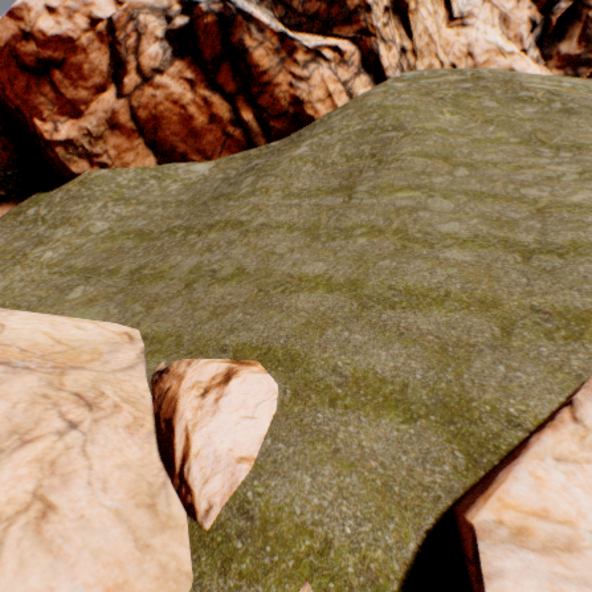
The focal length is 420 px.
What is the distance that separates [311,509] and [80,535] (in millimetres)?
3122

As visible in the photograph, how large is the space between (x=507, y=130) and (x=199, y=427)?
1896cm

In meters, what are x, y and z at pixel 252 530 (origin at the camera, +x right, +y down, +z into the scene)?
(-0.59, 3.18, 5.68)

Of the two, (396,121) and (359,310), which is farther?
(396,121)

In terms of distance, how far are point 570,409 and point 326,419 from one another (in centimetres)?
355

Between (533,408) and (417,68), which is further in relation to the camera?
(417,68)

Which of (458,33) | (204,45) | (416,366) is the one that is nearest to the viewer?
(416,366)

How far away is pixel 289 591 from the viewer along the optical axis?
497cm

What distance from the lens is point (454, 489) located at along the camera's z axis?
19.3 ft

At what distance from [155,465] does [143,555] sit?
1814 millimetres

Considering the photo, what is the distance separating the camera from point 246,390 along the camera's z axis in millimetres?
7982

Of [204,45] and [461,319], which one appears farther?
[204,45]

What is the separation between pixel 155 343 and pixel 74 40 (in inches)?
1015

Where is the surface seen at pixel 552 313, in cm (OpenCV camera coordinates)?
(507, 35, 844)

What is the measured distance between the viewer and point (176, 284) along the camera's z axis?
44.9ft

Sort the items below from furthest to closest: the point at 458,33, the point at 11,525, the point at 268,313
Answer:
1. the point at 458,33
2. the point at 268,313
3. the point at 11,525

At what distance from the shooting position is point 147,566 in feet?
17.6

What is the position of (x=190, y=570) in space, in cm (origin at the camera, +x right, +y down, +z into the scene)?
(-138, 356, 542)

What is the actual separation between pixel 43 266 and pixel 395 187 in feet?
52.3

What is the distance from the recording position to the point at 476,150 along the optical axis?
17.5m

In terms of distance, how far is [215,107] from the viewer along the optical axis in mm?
26659

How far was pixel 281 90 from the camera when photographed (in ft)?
86.7

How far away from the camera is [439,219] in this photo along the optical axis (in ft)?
42.9
